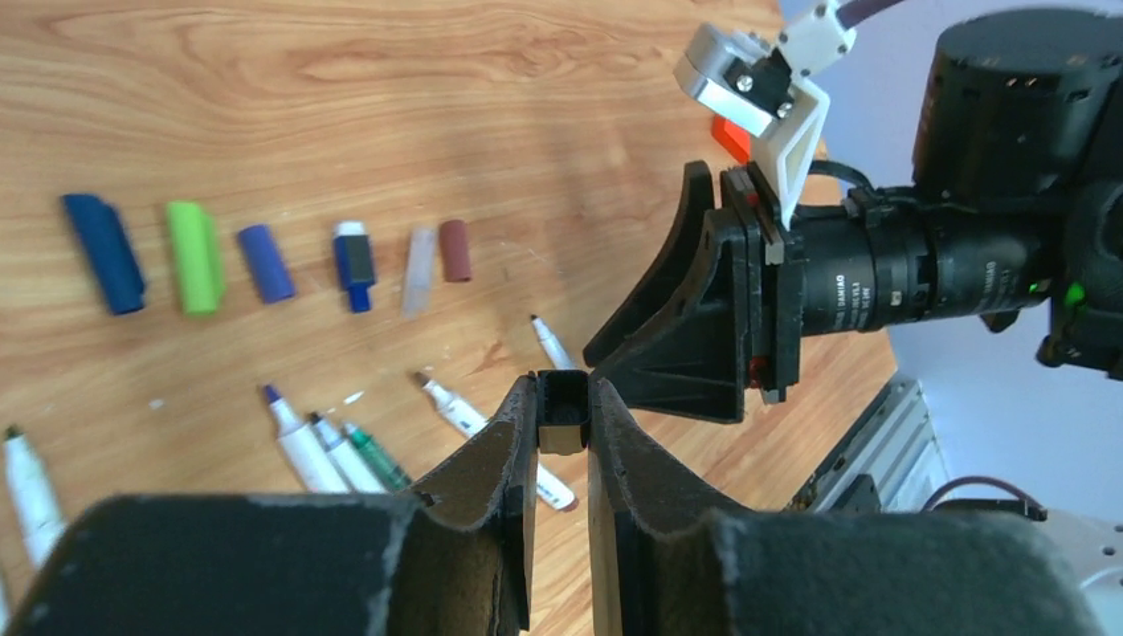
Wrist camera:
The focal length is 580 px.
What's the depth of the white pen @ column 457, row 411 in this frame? Roughly 26.9 centimeters
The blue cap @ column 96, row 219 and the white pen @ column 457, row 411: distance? Roughly 15.3 centimeters
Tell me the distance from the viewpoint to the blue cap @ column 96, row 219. Roughly 19.1 centimeters
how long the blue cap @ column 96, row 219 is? Roughly 4.2 centimeters
